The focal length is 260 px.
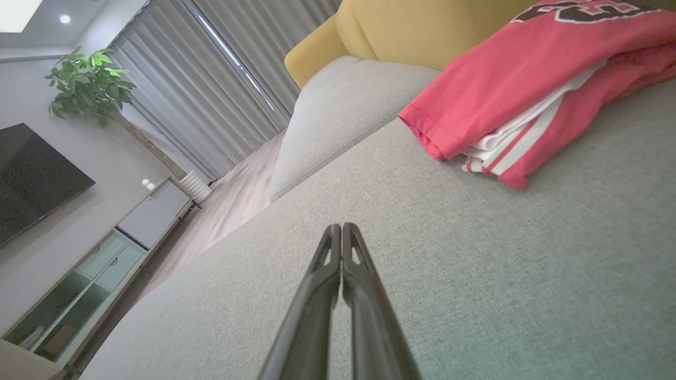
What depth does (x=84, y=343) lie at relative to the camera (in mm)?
1535

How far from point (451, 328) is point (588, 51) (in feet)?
0.677

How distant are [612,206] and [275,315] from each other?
253mm

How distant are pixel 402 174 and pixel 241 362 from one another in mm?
232

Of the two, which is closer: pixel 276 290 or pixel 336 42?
pixel 276 290

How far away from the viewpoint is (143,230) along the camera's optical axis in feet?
7.324

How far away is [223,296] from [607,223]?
350 mm

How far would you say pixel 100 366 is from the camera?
1.352 ft

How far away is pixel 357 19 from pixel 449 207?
4.973 ft

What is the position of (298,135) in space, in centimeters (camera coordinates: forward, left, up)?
(83.7, 12.8, 24.3)

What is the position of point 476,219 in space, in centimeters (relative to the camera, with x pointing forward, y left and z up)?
(18.6, -9.9, -0.6)

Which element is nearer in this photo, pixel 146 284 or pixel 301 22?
pixel 146 284

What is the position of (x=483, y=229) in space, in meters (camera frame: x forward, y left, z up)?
(0.178, -0.100, -0.013)

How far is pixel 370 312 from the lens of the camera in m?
0.064

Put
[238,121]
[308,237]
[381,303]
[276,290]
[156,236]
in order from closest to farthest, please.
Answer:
[381,303] → [276,290] → [308,237] → [156,236] → [238,121]

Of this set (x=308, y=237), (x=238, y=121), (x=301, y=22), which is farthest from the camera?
(x=238, y=121)

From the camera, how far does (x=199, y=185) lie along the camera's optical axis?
322.4 centimetres

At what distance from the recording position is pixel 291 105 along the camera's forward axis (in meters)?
3.513

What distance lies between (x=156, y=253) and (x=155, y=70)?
231.2 cm

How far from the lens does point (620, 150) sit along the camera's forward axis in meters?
0.160

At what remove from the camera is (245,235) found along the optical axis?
16.23 inches

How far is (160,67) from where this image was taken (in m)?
3.173

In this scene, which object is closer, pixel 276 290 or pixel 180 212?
pixel 276 290
